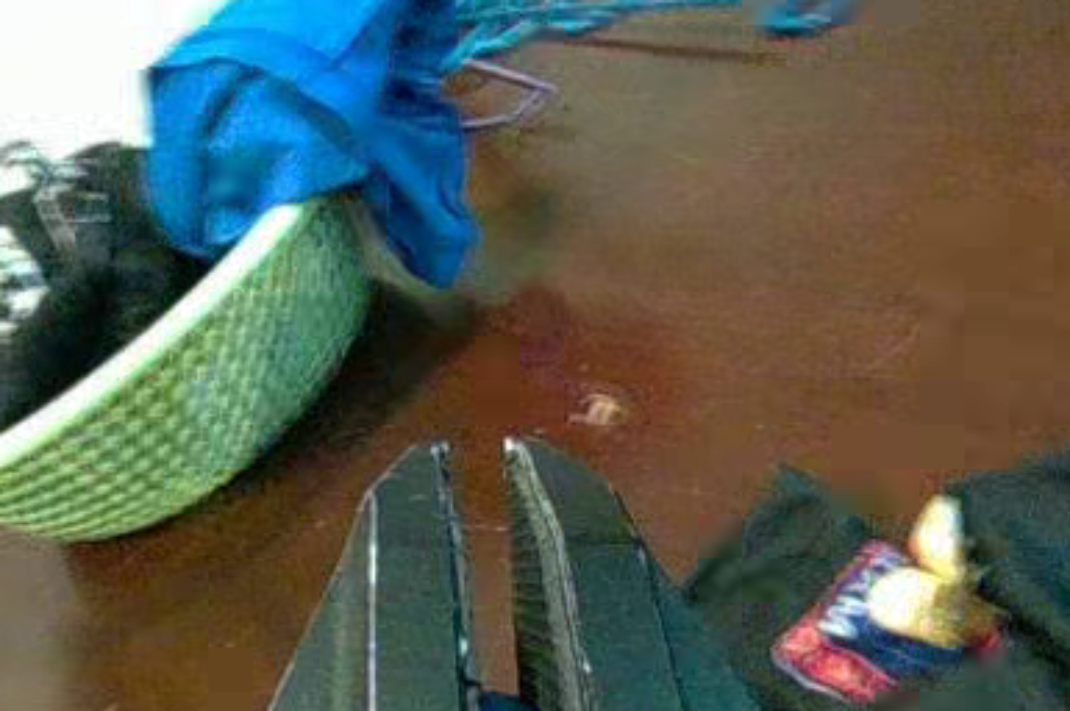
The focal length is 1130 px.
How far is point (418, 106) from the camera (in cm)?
47.8
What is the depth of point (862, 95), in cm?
42.5
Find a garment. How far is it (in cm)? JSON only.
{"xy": [304, 93], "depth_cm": 43.7}
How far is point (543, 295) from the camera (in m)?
0.46
